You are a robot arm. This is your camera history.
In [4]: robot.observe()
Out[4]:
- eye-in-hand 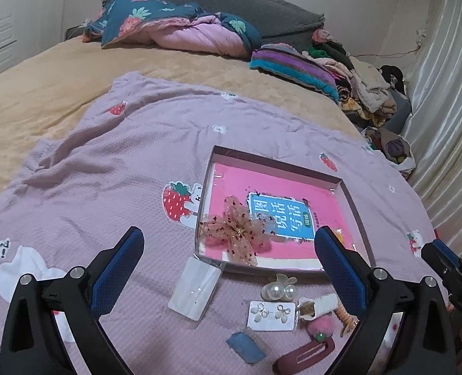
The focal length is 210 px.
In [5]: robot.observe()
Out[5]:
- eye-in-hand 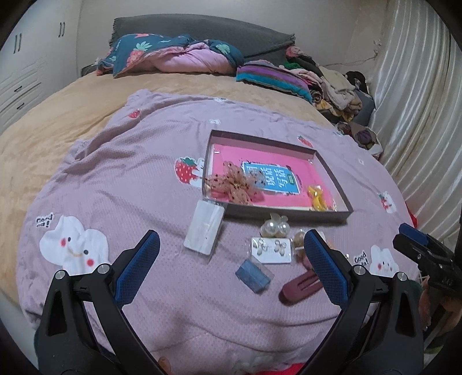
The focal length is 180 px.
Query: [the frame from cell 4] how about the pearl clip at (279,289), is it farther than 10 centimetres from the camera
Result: yes
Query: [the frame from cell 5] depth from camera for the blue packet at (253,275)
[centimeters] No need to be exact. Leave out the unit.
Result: 20
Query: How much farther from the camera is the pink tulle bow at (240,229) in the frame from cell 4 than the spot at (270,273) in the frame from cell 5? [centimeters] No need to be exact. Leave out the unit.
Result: 9
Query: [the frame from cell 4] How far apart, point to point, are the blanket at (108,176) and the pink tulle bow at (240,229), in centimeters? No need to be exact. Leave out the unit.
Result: 23
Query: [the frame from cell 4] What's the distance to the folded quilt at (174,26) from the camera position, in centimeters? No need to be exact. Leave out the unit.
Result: 89
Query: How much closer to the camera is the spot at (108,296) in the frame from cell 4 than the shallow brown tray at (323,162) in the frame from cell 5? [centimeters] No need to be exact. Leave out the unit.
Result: 37
